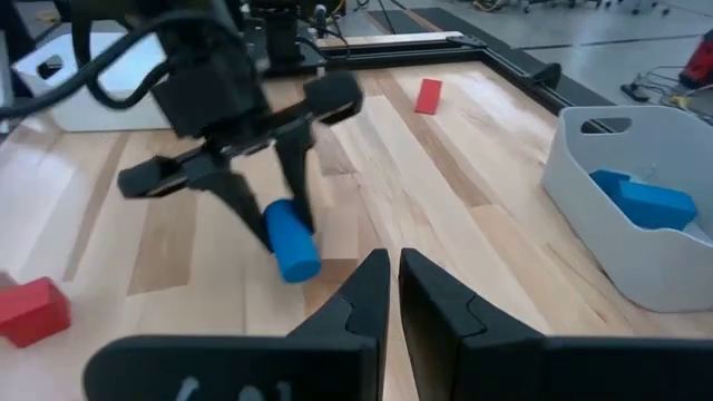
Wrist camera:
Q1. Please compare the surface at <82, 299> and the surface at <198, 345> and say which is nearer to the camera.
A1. That would be the surface at <198, 345>.

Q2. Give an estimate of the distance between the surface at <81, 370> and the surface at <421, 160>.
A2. Estimated: 36.0 centimetres.

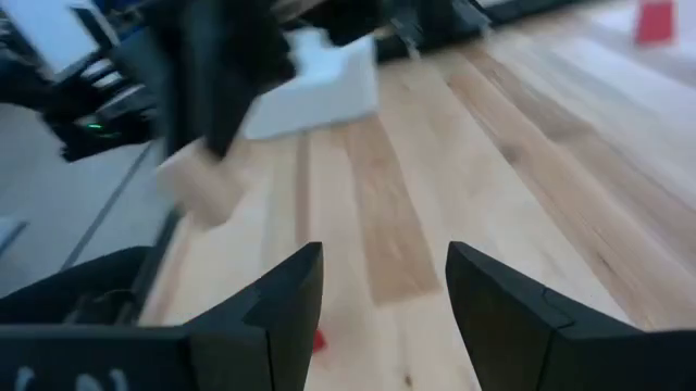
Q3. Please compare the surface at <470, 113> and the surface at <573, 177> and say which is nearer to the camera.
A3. That would be the surface at <573, 177>.

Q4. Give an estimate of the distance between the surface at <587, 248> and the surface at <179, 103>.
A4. Estimated: 24.6 centimetres.

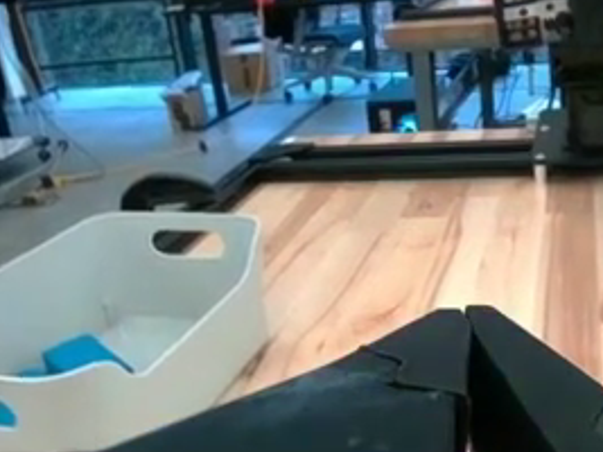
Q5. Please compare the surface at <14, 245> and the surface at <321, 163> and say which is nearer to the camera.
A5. That would be the surface at <321, 163>.

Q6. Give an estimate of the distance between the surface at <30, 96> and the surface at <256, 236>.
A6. Estimated: 476.5 centimetres.

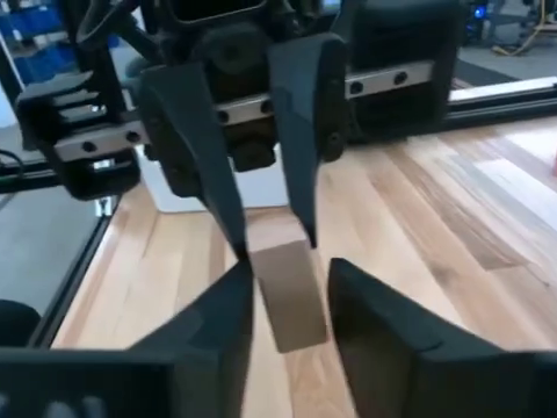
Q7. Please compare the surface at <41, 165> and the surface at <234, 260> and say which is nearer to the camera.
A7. That would be the surface at <234, 260>.

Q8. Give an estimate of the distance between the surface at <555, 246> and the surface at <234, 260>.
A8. Estimated: 28.6 centimetres.

